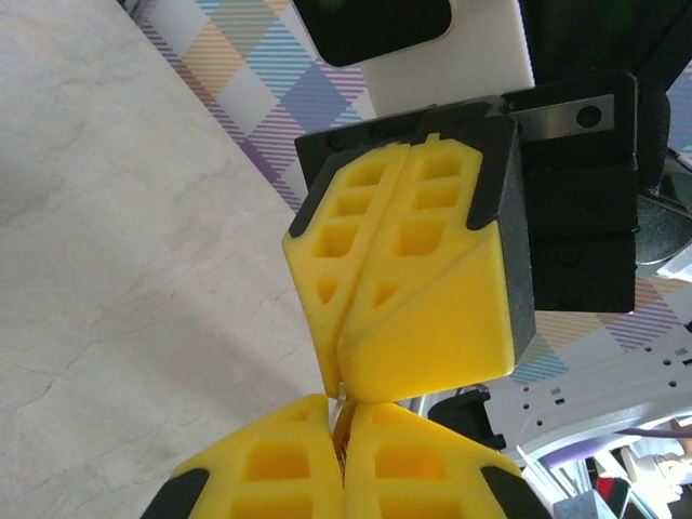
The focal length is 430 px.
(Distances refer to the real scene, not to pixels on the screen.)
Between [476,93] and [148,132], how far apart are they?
0.504 metres

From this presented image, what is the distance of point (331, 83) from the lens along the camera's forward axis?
0.674 m

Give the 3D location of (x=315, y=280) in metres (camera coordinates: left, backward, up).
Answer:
(0.005, -0.087, -0.004)

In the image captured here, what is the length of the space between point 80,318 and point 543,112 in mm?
352

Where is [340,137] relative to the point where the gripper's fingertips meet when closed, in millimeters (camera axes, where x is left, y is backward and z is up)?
(1, -47, 76)

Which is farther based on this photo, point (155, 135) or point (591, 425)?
point (155, 135)

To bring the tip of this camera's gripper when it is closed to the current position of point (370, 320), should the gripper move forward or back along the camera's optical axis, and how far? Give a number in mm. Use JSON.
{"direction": "back", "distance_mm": 18}

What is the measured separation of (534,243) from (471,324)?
61mm

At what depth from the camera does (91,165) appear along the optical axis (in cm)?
43.2

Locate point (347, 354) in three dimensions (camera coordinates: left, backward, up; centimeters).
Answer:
(-0.1, -7.4, -1.6)

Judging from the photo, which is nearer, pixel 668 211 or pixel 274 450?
pixel 274 450

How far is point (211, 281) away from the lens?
462 mm

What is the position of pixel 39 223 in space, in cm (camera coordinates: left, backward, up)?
(25.4, -35.5, 3.2)

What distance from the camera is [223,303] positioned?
0.457 meters

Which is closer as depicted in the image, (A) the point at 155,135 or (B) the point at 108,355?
(B) the point at 108,355

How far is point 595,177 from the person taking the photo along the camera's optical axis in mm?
116

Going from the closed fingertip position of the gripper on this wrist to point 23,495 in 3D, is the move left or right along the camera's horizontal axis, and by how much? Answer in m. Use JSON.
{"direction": "left", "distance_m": 0.189}

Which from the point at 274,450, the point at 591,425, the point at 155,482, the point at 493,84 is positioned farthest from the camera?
the point at 591,425

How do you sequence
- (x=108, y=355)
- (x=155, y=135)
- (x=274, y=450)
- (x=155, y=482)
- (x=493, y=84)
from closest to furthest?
(x=274, y=450)
(x=493, y=84)
(x=155, y=482)
(x=108, y=355)
(x=155, y=135)

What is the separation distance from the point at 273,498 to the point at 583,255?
107mm

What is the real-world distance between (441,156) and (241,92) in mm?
702

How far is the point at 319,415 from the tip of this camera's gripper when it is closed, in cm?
1.4

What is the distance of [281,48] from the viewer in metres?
0.679

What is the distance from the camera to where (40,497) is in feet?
0.838

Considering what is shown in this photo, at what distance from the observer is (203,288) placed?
1.473ft

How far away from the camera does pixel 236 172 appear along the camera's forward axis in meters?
0.626

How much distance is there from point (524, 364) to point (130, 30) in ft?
2.735
